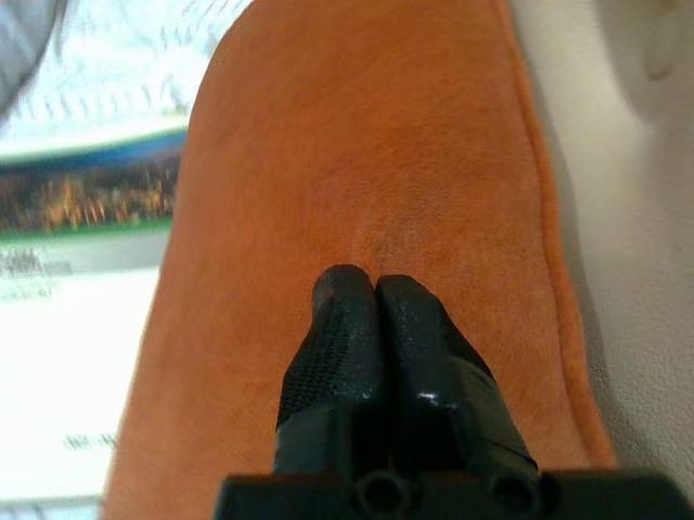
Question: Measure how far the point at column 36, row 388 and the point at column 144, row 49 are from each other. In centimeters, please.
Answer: 34.3 cm

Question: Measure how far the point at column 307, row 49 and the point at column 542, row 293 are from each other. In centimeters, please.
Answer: 13.5 cm

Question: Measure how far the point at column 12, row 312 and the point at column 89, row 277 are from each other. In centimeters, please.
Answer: 5.6 cm

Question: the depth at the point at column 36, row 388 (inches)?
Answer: 10.8 in

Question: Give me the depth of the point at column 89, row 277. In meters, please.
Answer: 0.310 m

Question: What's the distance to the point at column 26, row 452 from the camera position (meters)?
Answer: 0.257 m

